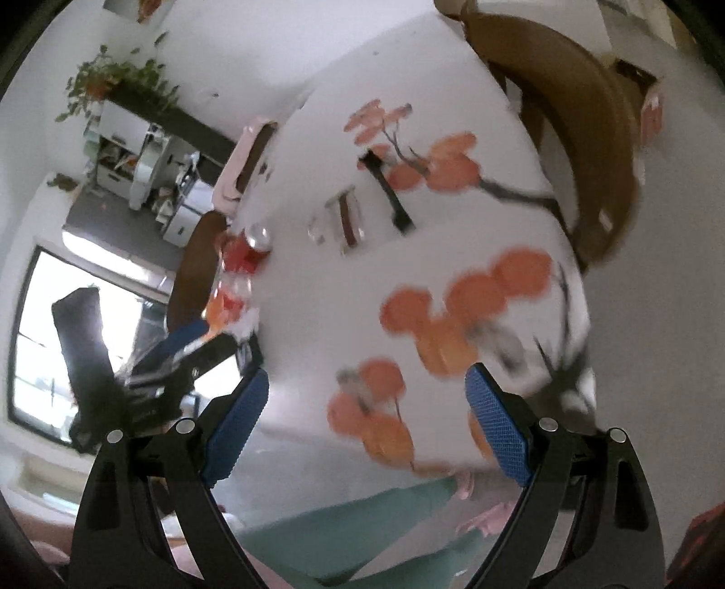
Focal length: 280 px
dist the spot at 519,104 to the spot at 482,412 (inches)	13.8
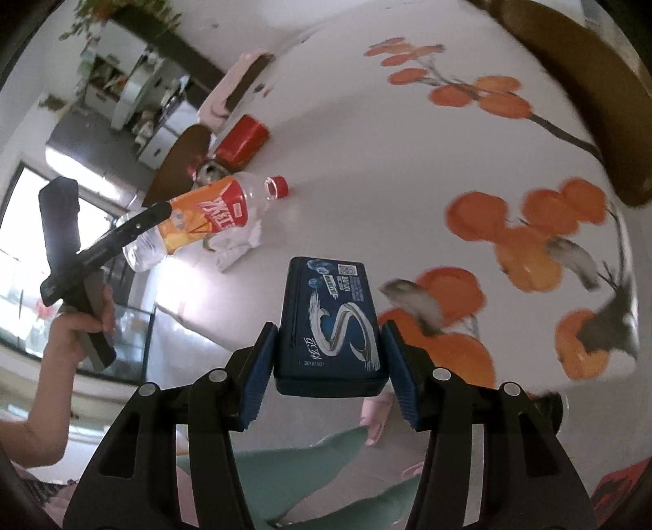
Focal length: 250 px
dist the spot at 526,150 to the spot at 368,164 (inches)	6.8
